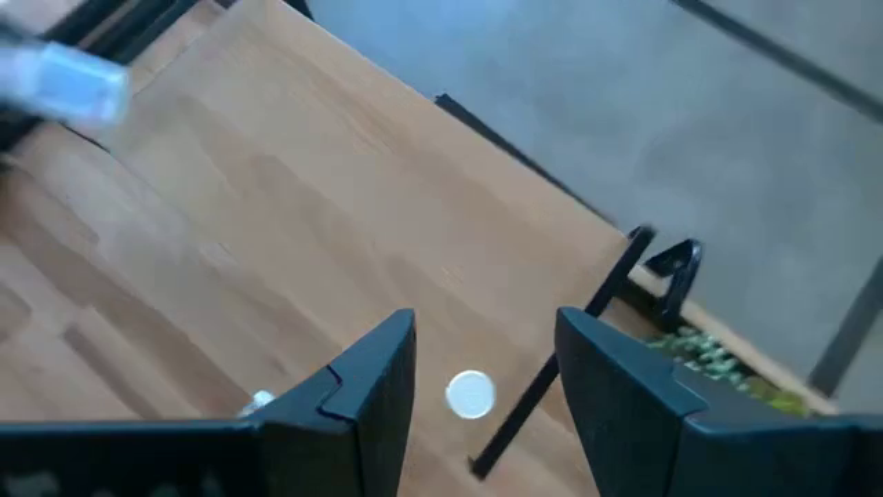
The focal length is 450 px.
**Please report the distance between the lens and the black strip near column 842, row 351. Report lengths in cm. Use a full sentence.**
The photo places the black strip near column 842, row 351 at a depth of 124.9cm.

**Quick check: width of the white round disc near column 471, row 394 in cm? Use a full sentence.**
The white round disc near column 471, row 394 is roughly 2.8cm across.

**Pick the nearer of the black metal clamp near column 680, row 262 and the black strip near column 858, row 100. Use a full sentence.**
Of the black metal clamp near column 680, row 262 and the black strip near column 858, row 100, the lower depth value goes to the black metal clamp.

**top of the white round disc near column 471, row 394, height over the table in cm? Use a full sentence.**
Measured up from the table, the highest point of the white round disc near column 471, row 394 is at 6.4cm.

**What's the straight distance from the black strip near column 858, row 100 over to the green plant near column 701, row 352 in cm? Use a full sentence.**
The segment joining the black strip near column 858, row 100 and the green plant near column 701, row 352 has a length of 163.1cm.

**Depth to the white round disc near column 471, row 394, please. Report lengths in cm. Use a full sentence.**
In camera coordinates, the white round disc near column 471, row 394 has a depth of 25.3cm.

